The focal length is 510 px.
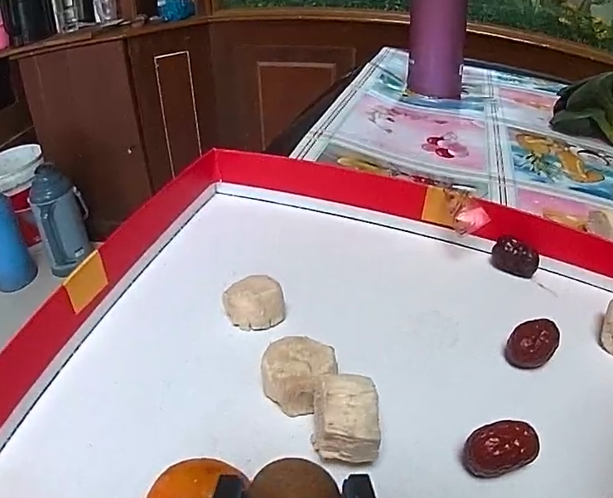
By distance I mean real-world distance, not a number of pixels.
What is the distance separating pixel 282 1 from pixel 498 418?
140.0 cm

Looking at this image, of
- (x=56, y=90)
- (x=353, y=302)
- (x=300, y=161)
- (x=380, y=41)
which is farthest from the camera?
(x=56, y=90)

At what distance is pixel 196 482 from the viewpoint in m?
0.119

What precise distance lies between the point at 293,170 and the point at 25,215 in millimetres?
1537

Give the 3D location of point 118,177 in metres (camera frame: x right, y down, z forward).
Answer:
(-0.587, -0.246, 1.541)

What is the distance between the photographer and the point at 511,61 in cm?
121.1

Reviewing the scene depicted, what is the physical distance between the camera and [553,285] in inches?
9.88

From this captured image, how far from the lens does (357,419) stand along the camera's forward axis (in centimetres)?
14.3

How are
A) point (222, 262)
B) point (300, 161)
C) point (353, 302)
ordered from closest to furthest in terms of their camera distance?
1. point (353, 302)
2. point (222, 262)
3. point (300, 161)

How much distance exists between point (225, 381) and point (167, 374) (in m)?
0.023

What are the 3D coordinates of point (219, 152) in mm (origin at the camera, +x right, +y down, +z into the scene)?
(-49, -58, 292)

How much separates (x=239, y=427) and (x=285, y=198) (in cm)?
15.6

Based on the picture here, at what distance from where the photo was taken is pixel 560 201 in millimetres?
344

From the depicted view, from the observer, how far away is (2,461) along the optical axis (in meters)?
0.148

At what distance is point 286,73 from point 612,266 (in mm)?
1270

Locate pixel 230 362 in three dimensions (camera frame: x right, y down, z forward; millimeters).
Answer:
(-29, 44, 192)

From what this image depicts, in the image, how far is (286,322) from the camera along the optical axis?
21.2 cm

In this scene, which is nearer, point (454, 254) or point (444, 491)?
point (444, 491)

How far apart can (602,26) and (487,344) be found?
138.0 cm

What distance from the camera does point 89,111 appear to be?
4.659 feet

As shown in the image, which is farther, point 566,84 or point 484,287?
point 566,84

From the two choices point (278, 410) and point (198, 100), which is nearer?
point (278, 410)

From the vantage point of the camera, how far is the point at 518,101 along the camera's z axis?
0.556 m
